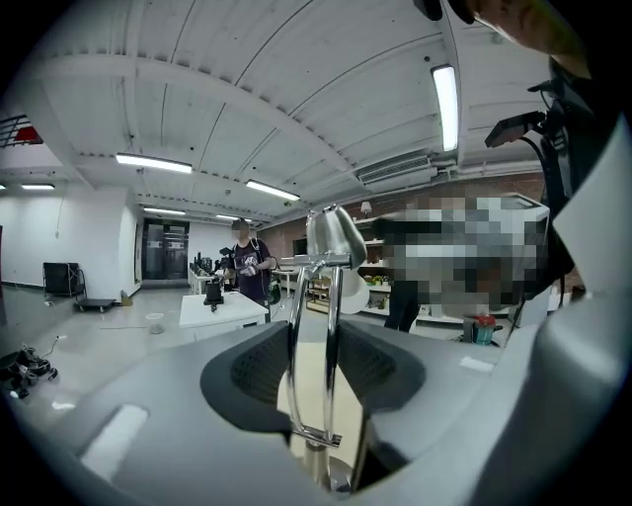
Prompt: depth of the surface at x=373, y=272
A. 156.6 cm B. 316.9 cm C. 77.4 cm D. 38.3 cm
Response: B.

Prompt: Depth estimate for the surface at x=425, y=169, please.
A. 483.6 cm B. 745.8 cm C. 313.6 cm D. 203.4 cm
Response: D.

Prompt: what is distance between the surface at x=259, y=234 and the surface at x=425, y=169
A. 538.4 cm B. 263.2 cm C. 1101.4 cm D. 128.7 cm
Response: A.

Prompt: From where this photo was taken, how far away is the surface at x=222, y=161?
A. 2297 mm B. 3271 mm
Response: A.

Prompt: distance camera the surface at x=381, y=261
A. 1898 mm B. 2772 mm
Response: B.

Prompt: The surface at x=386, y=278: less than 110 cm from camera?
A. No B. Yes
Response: A.

